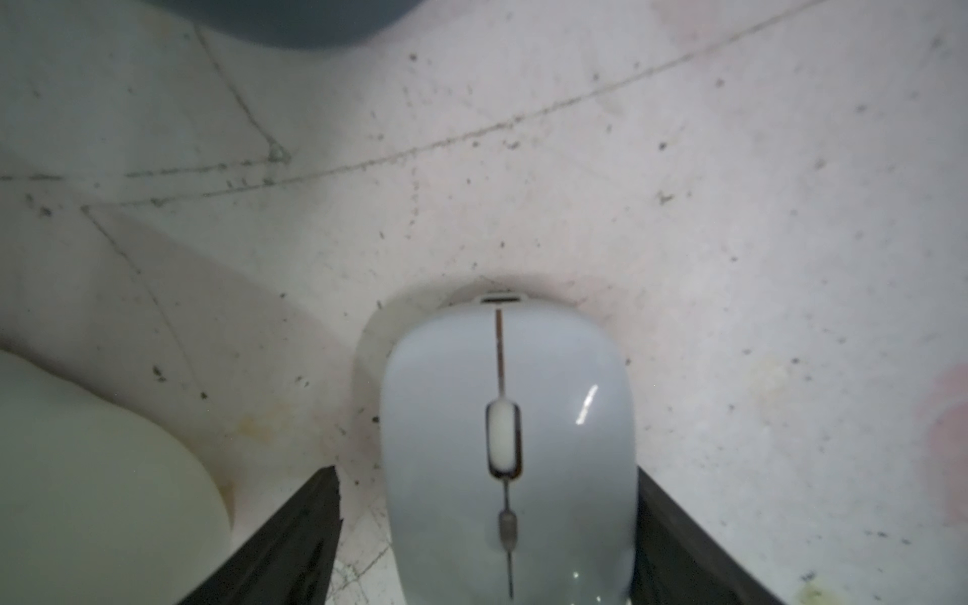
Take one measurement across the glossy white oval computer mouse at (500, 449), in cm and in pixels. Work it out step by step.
Actual span ≈ 5.4 cm
Edges: (382, 449), (634, 449)
Span in the image = 634 - 382 = 252 px
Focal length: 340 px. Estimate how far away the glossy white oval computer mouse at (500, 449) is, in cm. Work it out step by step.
Depth = focal length · actual span / span in the image = 340 · 5.4 / 252 = 7.3 cm
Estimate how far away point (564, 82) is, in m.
0.07
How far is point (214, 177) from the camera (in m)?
0.08
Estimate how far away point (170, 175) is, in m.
0.08
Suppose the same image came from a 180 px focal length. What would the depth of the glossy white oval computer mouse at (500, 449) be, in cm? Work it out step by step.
Depth = focal length · actual span / span in the image = 180 · 5.4 / 252 = 3.9 cm
